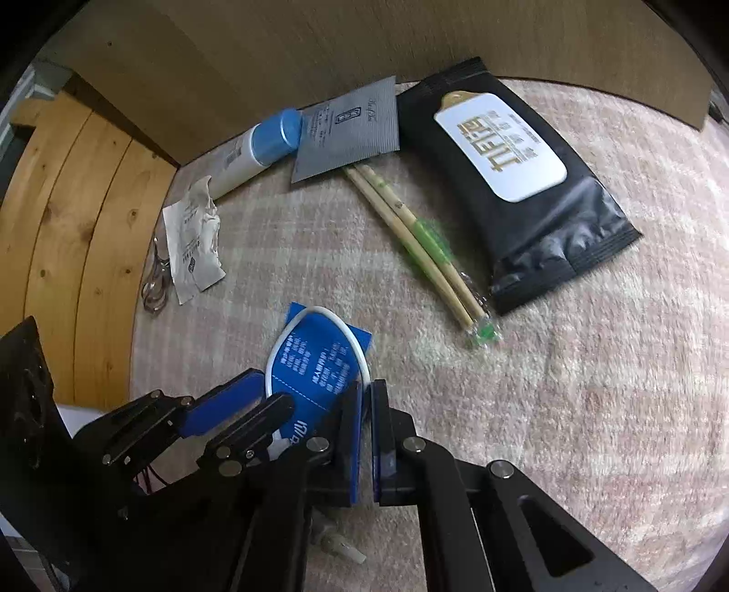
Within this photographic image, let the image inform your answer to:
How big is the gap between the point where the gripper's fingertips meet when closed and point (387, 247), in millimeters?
68

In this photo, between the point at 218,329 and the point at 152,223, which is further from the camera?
the point at 152,223

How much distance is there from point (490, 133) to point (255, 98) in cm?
19.3

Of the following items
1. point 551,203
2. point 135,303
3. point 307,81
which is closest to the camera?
point 551,203

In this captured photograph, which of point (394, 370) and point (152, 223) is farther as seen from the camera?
point (152, 223)

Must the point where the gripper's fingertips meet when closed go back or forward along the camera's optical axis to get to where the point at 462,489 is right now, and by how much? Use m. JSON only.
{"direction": "back", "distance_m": 0.072}

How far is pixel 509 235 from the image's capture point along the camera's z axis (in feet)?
0.328

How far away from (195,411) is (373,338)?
98 millimetres

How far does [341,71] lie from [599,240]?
0.625ft

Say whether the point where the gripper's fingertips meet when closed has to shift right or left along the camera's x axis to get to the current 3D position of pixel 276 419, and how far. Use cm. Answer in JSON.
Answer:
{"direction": "left", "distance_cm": 4.3}

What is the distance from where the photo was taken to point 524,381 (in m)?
0.098

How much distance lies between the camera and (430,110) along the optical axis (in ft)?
0.391

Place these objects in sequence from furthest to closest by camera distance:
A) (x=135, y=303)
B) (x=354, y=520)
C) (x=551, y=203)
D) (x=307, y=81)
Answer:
1. (x=135, y=303)
2. (x=307, y=81)
3. (x=354, y=520)
4. (x=551, y=203)

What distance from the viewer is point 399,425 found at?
9.0cm

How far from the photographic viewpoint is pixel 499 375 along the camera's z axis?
10.3 centimetres

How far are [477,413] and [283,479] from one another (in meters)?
0.081

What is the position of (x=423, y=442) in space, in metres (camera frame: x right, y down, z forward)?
(0.018, 0.040, 0.077)

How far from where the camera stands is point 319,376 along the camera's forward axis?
13.7 centimetres

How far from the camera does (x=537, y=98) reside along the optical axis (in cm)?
10.6

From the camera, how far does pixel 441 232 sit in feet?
0.395

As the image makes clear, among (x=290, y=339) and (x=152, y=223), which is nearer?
(x=290, y=339)

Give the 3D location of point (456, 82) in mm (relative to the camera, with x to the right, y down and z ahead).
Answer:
(53, -131, 114)

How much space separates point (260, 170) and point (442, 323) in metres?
0.165

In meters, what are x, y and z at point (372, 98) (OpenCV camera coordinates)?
(0.005, -0.133, 0.138)

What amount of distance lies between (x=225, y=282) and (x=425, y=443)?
0.171 m

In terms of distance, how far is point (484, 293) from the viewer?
0.109 m

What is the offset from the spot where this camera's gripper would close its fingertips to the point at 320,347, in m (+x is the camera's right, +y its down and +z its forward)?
(-0.023, -0.018, 0.010)
